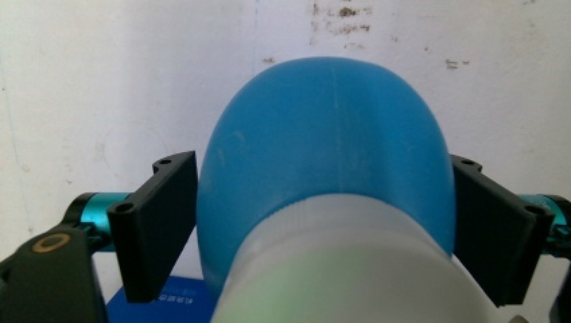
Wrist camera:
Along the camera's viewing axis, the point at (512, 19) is 19 centimetres out.
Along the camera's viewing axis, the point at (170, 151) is 22 centimetres out.
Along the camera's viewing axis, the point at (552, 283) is 25 centimetres out.
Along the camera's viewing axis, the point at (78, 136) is 22 centimetres out.
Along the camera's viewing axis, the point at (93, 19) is 20 centimetres out.
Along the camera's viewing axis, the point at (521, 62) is 20 centimetres out.
